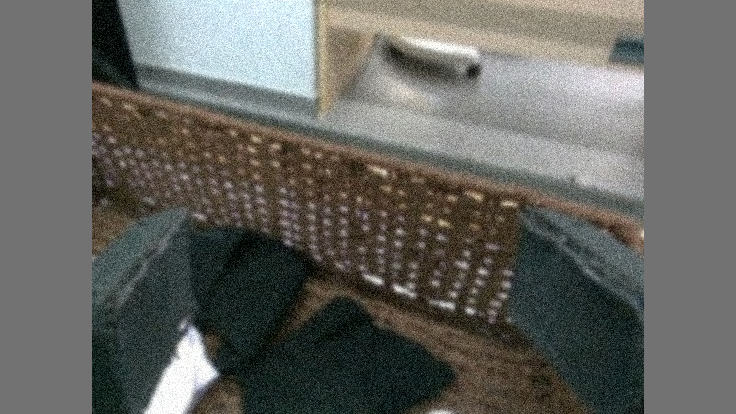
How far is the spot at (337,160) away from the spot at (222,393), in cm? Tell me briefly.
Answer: Best guess: 15.7 cm.
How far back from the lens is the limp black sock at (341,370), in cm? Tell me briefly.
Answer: Close to 27.5 cm.
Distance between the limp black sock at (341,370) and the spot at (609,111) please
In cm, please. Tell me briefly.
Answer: Somewhere around 173.5 cm.
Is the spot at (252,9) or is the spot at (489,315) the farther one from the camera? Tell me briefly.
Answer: The spot at (252,9).
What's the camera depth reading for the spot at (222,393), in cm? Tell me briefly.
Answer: Estimated at 27.0 cm.
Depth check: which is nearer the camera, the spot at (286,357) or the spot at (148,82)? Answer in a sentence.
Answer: It looks like the spot at (286,357) is nearer.
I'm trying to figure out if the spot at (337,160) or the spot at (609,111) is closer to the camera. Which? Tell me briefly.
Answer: The spot at (337,160), it seems.
